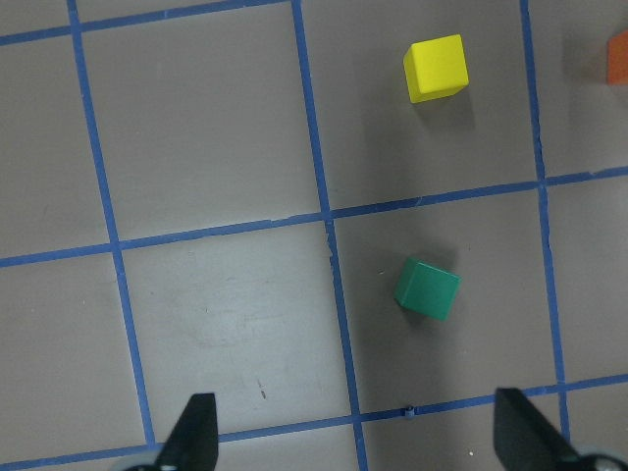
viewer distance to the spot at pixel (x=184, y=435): 12 centimeters
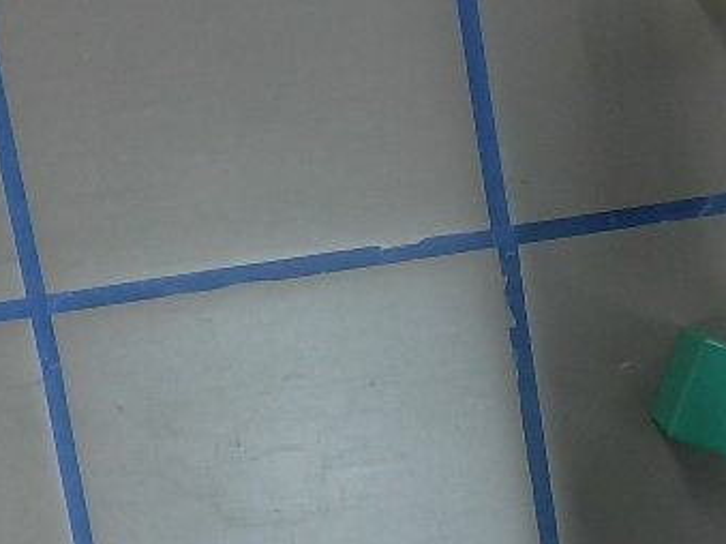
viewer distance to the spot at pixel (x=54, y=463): 54 centimeters
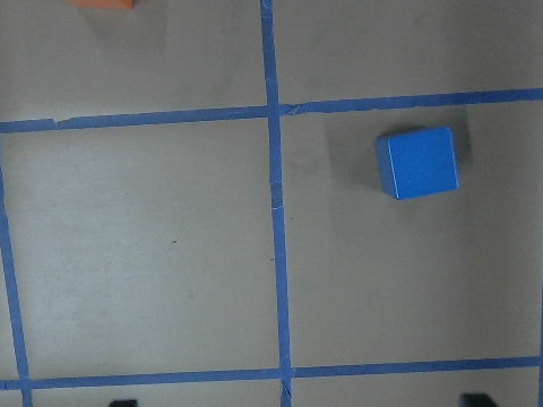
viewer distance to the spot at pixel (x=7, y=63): 45 centimeters
